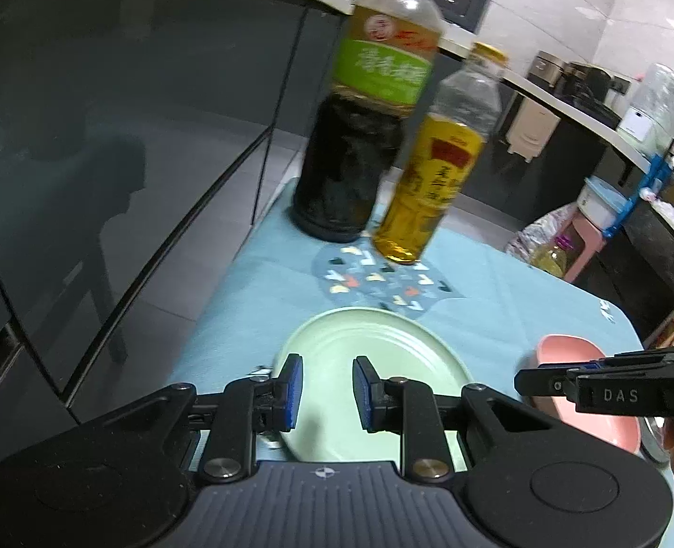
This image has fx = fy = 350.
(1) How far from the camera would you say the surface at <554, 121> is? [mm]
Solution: 1245 millimetres
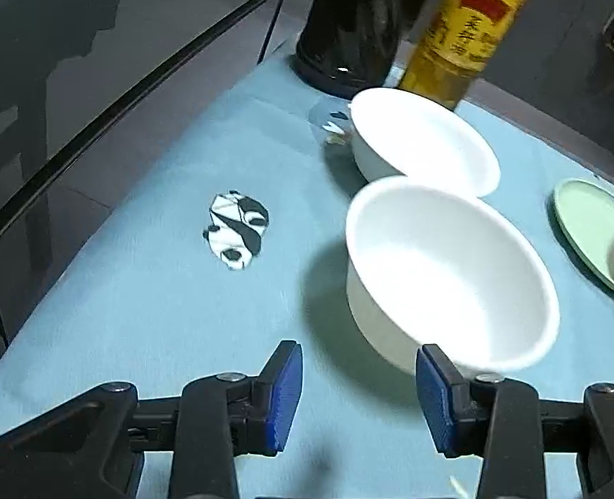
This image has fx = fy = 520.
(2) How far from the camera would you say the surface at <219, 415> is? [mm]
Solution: 90 millimetres
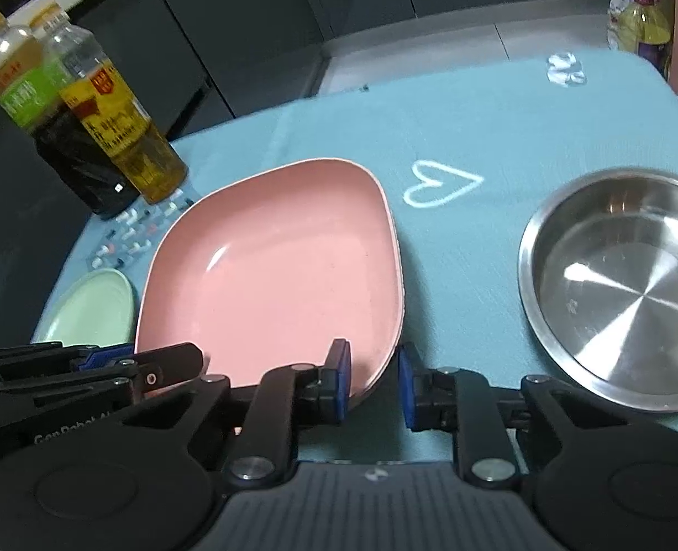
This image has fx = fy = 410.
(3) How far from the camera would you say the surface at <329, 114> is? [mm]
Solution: 334 millimetres
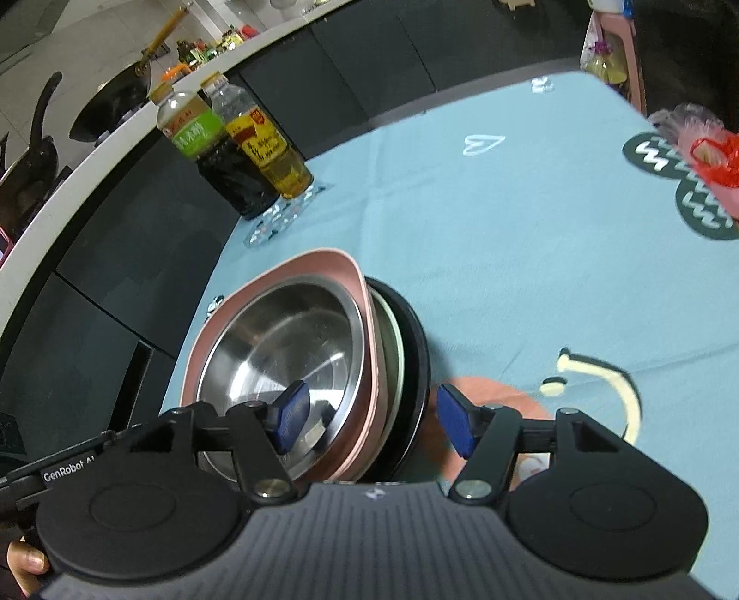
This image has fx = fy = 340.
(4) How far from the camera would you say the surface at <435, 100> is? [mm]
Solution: 1503 millimetres
